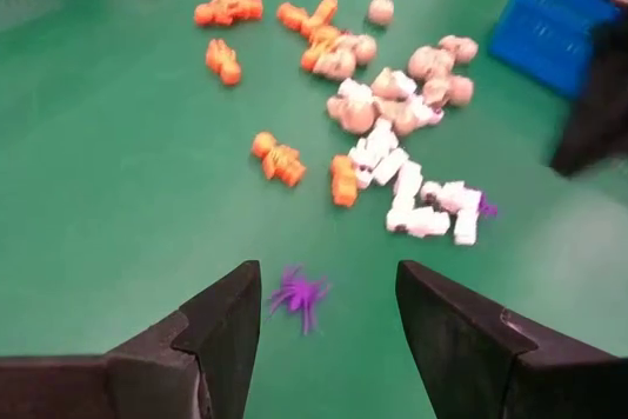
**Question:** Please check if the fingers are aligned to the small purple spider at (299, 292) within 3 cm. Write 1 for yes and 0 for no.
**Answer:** 0

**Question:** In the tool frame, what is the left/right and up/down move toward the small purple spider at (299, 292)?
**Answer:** left: 0.7 cm; down: 4.1 cm

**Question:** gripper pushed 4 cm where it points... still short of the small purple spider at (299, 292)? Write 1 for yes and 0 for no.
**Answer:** 1

